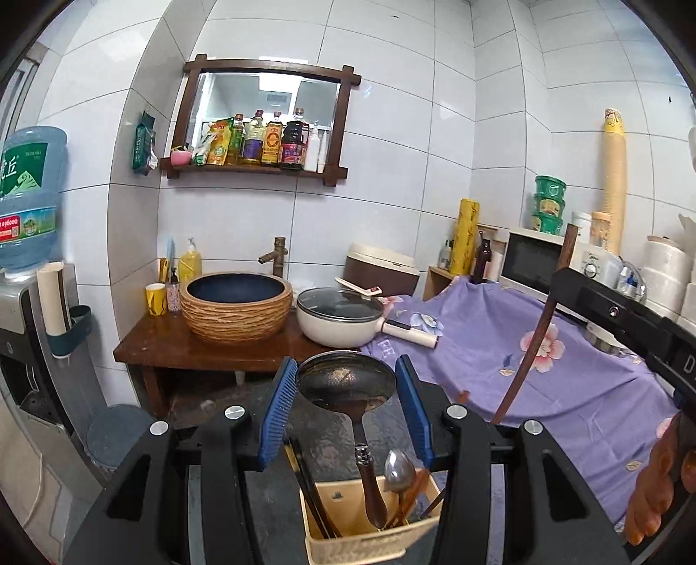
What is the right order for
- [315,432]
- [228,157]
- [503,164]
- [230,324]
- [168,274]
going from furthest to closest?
[503,164] > [168,274] > [228,157] > [230,324] > [315,432]

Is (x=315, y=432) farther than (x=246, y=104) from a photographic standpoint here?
No

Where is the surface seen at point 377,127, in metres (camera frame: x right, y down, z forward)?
(0.135, -0.750, 1.035)

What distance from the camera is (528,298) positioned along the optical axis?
0.814m

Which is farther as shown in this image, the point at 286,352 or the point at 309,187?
the point at 309,187

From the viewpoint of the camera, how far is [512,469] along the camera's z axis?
0.057 metres

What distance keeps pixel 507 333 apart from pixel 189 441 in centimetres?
96.6

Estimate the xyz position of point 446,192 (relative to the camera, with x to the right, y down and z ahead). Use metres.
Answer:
(0.504, -0.513, 1.232)

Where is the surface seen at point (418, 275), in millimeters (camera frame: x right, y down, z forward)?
(290, -71, 1069)

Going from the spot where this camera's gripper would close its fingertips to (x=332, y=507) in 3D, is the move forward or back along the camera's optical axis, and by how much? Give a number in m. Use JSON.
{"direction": "forward", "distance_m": 0.102}

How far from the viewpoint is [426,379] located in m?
0.784

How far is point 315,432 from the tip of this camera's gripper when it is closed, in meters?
0.437

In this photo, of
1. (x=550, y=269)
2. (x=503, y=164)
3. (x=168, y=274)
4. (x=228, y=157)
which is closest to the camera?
(x=550, y=269)

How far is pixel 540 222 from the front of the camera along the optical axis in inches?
32.49

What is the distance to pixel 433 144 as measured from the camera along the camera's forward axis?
1.129m

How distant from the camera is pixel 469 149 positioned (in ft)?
3.904

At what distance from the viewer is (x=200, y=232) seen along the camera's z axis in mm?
965

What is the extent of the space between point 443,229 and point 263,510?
1.350 metres

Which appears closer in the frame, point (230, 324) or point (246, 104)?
point (230, 324)

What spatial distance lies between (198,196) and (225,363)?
0.694 meters

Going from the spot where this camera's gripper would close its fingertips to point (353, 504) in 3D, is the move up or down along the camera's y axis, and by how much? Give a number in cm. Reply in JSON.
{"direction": "down", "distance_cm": 21.0}

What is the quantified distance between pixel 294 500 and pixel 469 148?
1594 mm

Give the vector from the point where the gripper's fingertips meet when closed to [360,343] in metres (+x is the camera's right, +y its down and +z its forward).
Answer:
(0.040, 0.121, 0.686)

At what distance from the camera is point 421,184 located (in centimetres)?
118.2

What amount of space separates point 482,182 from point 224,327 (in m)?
1.328

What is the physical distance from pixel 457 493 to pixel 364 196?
118.0 cm

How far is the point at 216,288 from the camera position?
0.922 m
